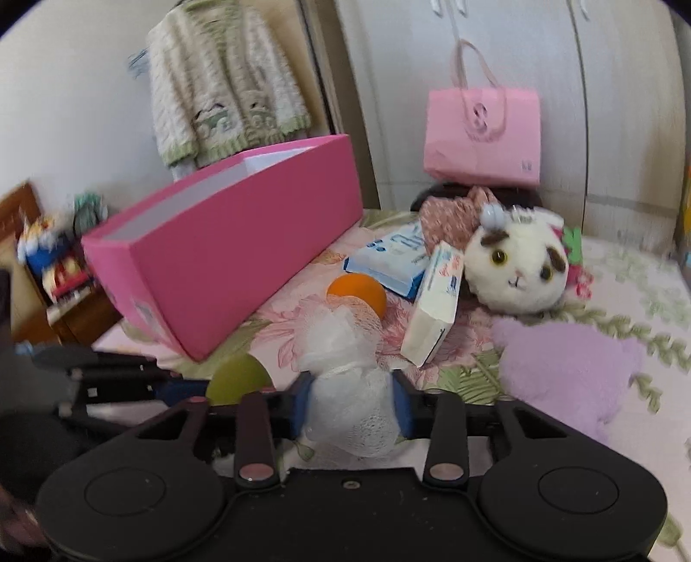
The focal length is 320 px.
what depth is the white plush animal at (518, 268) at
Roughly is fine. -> Approximately 17 cm.
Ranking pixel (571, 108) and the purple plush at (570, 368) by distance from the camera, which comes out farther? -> Pixel (571, 108).
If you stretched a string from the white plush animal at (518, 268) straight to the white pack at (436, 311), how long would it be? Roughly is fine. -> Approximately 6 cm.
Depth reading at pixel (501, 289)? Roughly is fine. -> Approximately 19 cm.
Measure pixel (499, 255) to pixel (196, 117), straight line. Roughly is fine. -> Approximately 104 cm.
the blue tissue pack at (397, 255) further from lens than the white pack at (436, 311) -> Yes.
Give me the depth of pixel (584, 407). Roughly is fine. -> Approximately 11 cm.
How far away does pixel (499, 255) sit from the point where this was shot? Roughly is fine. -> Approximately 18 cm.
